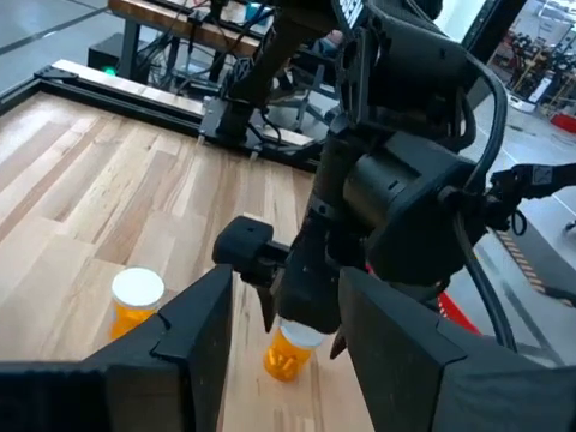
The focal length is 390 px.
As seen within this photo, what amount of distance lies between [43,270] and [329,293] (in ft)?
1.019

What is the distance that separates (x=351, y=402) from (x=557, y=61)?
5.469 m

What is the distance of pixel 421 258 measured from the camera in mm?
216

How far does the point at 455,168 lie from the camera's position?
0.658ft

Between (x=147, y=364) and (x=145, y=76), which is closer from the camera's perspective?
(x=147, y=364)

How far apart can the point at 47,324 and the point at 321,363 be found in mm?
281

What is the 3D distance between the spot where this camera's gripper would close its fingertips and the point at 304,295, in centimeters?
15.4

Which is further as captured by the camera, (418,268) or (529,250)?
(529,250)

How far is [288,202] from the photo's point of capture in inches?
26.75

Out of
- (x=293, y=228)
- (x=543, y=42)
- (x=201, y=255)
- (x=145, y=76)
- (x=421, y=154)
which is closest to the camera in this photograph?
(x=421, y=154)

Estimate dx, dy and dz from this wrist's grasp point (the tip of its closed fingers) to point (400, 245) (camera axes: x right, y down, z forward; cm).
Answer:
(5.7, -0.5, 9.9)

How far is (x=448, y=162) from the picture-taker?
0.203 meters

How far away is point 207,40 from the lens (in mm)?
1638

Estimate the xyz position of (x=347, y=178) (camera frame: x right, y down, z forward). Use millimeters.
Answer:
(37, -24, 251)

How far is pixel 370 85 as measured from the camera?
0.814 ft

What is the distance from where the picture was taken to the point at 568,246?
330.0 centimetres

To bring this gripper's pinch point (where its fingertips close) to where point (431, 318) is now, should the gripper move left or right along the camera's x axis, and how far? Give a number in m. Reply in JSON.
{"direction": "right", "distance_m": 0.026}

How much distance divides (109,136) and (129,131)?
0.043m

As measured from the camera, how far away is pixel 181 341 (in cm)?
6.2

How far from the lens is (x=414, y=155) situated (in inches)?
8.61

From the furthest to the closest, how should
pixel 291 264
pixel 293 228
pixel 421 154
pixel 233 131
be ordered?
pixel 233 131 > pixel 293 228 > pixel 291 264 > pixel 421 154

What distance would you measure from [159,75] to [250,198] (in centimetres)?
245.2

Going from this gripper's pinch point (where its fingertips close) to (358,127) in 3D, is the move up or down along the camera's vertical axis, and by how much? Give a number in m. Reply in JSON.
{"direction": "up", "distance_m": 0.073}

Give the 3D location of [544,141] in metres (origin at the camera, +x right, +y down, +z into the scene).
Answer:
(2.752, -0.809, 4.410)

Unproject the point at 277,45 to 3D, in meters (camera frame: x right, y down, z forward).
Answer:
(-0.015, -0.237, 0.541)

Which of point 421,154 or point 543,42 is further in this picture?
point 543,42

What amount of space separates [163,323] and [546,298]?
3163mm
